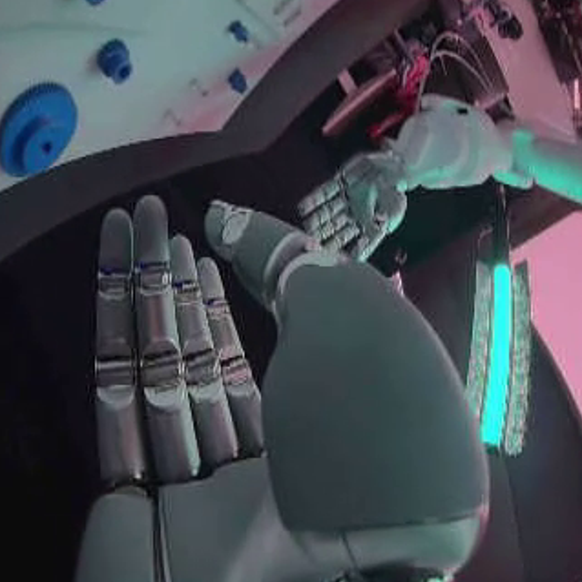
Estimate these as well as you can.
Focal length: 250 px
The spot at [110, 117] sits one hundred sixty-nine millimetres from the camera.
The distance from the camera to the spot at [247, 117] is four hundred forty-four millimetres.
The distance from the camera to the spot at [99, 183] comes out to two hundred thirty-seven millimetres.
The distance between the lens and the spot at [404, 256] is two thousand eight hundred four millimetres.
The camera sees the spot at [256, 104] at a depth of four hundred twenty millimetres.
